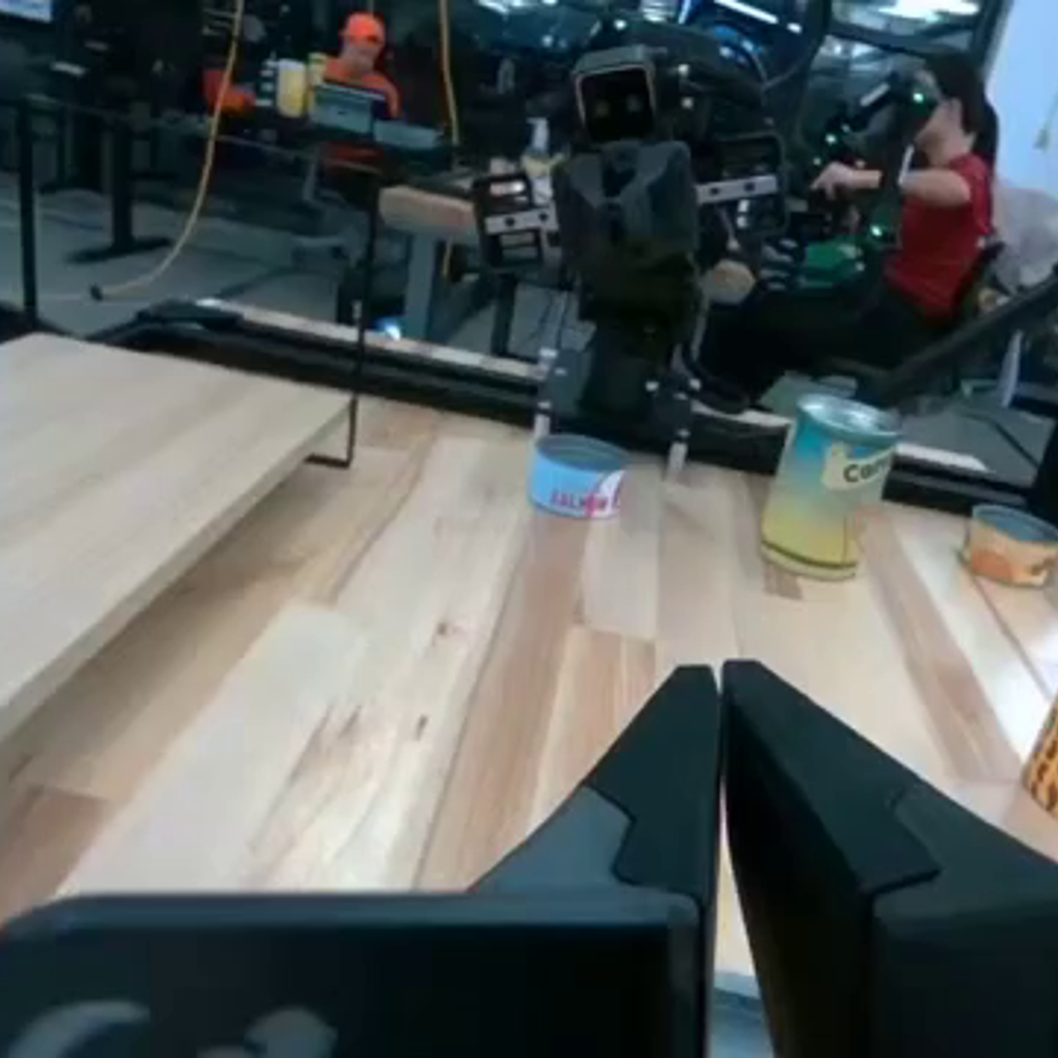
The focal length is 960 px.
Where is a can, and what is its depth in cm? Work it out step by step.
Pixel: (839, 451)
Edges: (800, 570), (852, 405)
Span in the image = sqrt((852 - 800)**2 + (570 - 405)**2) = 173 px
True span ~ 10.9 cm
Distance from the camera = focal length * true span / span in the image = 960 * 10.9 / 173 = 60.5 cm
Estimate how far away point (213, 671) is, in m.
0.39
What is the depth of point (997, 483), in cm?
83.1
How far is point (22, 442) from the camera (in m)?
0.44
